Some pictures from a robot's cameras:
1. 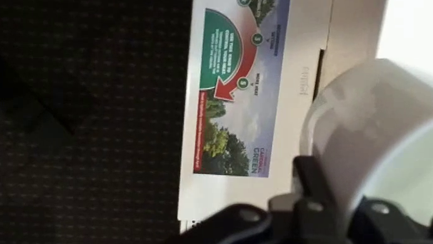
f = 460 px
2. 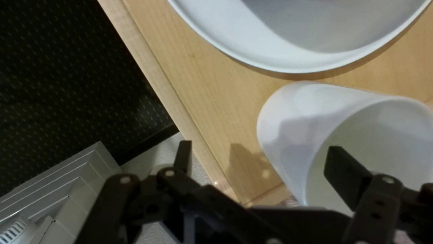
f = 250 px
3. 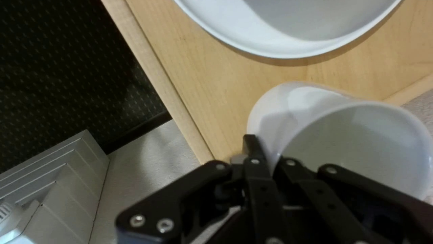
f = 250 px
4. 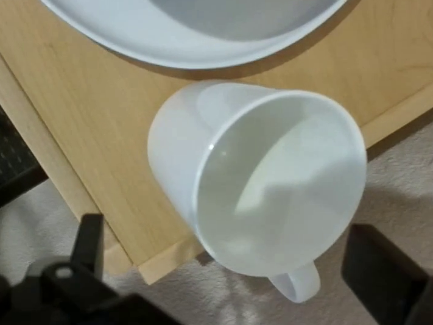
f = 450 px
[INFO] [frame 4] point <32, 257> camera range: 26 inches
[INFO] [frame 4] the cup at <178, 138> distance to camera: 9 inches
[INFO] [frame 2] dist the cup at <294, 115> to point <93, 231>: 6 inches
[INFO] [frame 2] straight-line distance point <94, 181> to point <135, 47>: 20 inches
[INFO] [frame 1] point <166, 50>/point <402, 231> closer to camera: point <402, 231>
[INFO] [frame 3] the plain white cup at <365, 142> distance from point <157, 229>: 6 inches
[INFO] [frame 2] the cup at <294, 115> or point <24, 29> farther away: point <24, 29>
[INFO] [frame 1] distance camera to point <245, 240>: 4 inches
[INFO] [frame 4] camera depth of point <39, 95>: 10 inches
